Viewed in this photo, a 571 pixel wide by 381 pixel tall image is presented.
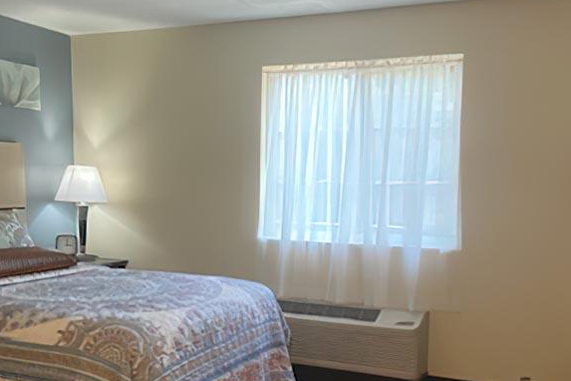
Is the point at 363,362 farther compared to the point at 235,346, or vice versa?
the point at 363,362

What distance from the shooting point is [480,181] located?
169 inches

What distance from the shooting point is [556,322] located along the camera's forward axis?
13.5 feet

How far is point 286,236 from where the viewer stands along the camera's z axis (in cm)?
477

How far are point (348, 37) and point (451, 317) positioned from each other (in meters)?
1.99

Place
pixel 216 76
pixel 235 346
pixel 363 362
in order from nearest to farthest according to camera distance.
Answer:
pixel 235 346, pixel 363 362, pixel 216 76

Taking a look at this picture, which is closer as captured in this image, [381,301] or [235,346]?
[235,346]

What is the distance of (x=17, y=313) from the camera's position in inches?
117

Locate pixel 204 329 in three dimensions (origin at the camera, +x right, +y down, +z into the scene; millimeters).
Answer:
(-389, 669, 3132)

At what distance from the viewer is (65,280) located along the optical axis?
3.75 meters

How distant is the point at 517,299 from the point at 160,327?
2423 mm

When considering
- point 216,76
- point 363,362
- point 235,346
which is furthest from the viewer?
point 216,76

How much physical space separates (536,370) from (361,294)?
121 cm

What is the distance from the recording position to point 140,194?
5.32 meters

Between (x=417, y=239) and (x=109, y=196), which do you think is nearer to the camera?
(x=417, y=239)

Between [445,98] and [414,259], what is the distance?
41.3 inches

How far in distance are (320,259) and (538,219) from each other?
1449 mm

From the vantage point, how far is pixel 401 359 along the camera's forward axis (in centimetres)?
414

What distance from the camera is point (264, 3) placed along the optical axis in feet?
14.4

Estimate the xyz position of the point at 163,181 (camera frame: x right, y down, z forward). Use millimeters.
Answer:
(-960, -66, 5239)

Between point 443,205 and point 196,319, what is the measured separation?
6.47ft

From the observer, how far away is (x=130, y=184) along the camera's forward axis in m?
5.36

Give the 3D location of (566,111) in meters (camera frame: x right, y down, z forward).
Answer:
(1.66, -0.46, 4.08)
